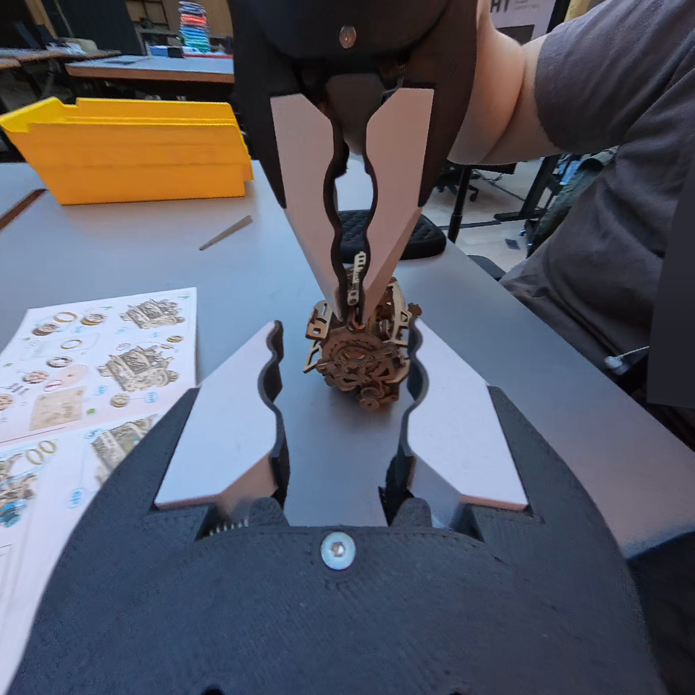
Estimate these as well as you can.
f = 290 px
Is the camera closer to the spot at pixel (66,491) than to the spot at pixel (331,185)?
No
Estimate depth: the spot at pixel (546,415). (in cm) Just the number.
22.3
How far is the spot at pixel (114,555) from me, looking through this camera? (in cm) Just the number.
5.3
